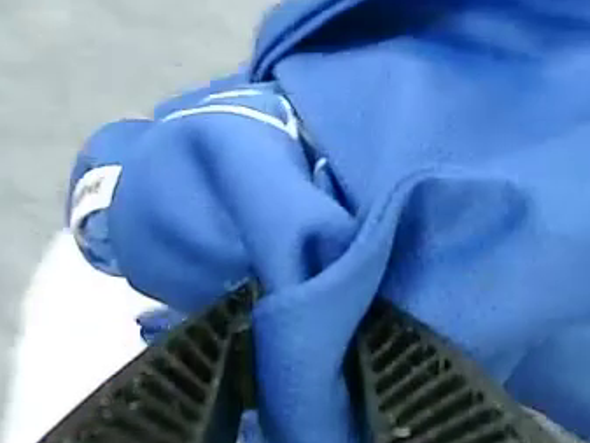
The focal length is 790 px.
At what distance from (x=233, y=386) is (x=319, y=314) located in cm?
1.6

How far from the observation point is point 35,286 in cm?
34.4

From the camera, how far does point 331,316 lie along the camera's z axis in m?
0.114

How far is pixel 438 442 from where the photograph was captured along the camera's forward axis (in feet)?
0.304

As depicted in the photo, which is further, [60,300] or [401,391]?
[60,300]

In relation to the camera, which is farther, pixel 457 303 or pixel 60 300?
pixel 60 300

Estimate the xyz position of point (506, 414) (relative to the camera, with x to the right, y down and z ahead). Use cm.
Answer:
(2.5, 2.3, 9.6)

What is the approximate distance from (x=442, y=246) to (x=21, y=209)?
270 mm

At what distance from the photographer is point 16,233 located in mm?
354

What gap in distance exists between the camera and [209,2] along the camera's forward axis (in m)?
0.411

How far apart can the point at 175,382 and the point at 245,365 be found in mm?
15

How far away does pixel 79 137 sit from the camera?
0.378 metres

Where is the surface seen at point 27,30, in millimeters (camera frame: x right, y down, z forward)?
(-134, -95, 398)

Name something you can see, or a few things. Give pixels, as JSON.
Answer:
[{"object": "bunched blue shirt", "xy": [491, 161]}]

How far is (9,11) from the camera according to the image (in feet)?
1.320

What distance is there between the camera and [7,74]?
388mm

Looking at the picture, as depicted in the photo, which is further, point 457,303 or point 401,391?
point 457,303
